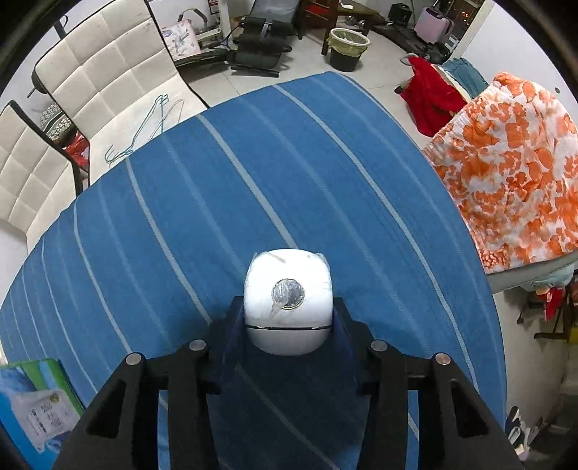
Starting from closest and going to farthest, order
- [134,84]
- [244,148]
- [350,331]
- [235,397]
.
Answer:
[350,331] → [235,397] → [244,148] → [134,84]

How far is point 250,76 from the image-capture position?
1.037 m

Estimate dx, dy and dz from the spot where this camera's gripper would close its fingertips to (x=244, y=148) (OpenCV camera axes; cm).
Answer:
(-2.9, -10.1, 0.7)

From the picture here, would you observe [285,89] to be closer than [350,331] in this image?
No

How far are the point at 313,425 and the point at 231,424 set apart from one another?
5.2 centimetres

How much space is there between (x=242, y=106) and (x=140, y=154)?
0.284ft

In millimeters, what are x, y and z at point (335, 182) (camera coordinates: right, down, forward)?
(31, -40, 134)

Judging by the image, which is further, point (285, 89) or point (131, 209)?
point (285, 89)

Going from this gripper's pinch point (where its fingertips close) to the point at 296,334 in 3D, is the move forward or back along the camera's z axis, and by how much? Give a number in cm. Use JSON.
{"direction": "back", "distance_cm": 3.3}

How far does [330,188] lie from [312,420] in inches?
5.81

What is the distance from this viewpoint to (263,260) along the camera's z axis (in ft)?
0.336

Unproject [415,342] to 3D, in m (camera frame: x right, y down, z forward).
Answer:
(0.085, 0.063, 0.118)

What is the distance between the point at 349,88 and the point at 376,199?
110 mm

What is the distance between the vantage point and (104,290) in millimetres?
114

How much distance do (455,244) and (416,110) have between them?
1339 mm

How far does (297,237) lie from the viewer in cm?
12.7

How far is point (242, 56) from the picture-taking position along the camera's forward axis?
0.910 m

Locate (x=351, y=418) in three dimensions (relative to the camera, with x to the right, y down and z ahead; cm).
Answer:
(4.2, 11.2, 10.8)

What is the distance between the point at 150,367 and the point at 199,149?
133mm

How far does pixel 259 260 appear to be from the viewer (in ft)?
0.339

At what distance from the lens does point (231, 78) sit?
3.379ft

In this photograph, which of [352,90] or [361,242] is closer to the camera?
[361,242]

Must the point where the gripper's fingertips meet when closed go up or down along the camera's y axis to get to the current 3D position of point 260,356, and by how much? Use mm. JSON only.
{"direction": "down", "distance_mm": 26}

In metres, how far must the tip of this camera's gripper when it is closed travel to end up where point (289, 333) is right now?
0.033

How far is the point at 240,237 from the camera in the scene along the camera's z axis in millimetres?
125

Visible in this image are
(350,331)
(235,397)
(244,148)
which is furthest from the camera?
(244,148)

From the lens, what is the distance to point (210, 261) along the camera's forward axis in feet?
0.401
